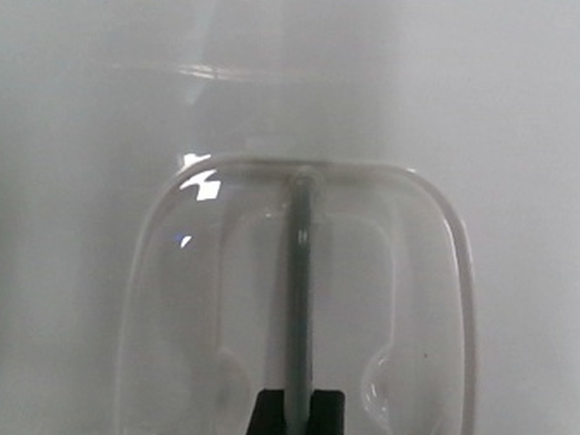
What's the distance to the point at (411, 6) from the camera position?
0.200 m
What depth would a depth sensor at the camera report for the lid at (42, 102)?
0.193 m
Quick check: how far is the point at (382, 358) from the lid at (42, 102)?
0.125 m
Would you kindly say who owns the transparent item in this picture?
Sorry, the photo can't show that.
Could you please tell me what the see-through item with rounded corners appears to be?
A clear plastic lid or container
How distant is the point at (439, 320) from the point at (4, 216)?
0.131 m
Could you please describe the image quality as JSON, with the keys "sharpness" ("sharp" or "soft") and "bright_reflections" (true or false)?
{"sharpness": "soft", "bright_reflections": true}
